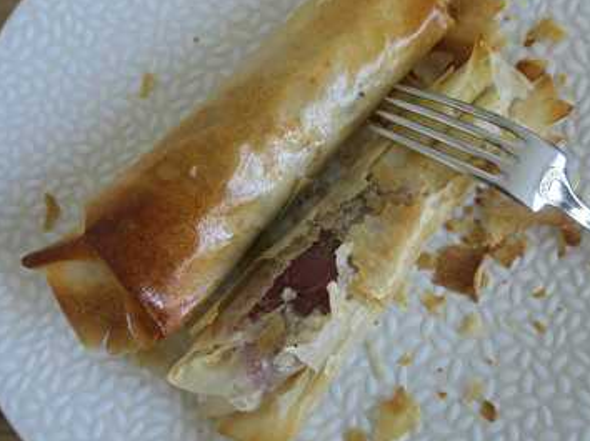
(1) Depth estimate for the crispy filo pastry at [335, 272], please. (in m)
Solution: 0.341 m
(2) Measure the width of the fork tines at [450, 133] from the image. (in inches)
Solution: 0.9 in
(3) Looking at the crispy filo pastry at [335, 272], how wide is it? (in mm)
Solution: 42 mm
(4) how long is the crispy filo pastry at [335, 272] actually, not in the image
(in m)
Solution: 0.157 m
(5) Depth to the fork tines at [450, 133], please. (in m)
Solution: 0.356 m
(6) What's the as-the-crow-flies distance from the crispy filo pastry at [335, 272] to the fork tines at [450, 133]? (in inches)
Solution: 2.5 in
